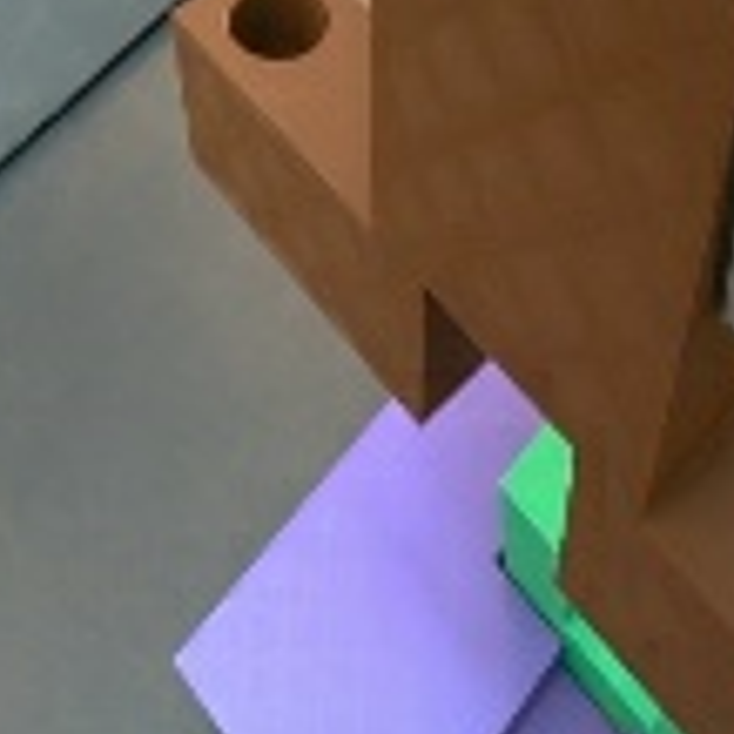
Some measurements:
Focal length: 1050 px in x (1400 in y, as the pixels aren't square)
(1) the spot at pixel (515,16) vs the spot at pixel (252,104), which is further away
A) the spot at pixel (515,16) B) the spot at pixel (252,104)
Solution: B
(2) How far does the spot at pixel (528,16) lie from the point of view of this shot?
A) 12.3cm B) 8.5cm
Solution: A
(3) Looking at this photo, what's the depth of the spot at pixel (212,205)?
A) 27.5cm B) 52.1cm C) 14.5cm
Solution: B
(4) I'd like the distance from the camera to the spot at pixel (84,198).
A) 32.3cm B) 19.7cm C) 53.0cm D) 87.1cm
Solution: C
